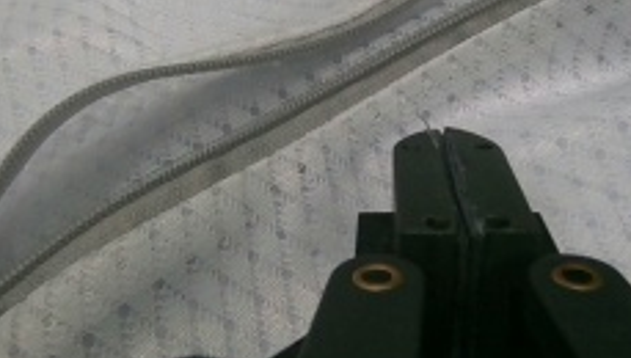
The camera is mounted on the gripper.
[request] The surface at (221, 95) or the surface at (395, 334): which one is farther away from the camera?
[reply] The surface at (221, 95)
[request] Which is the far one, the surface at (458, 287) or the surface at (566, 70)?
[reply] The surface at (566, 70)
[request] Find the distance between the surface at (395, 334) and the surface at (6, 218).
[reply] 3.3 inches
